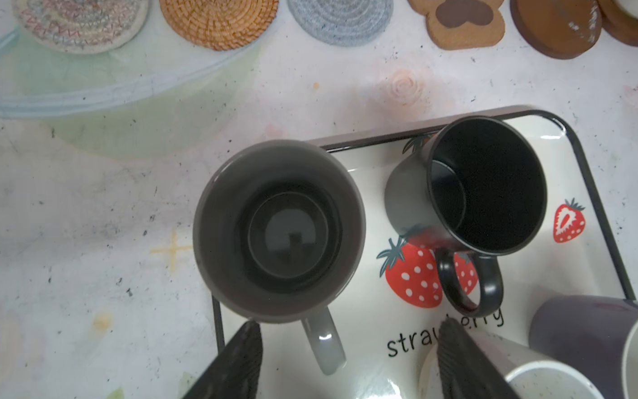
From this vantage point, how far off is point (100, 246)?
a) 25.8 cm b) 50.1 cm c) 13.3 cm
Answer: a)
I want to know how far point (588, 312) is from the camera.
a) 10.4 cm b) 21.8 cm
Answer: b)
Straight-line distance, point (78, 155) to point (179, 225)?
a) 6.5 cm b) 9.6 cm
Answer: b)
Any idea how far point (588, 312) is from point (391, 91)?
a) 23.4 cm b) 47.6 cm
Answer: a)
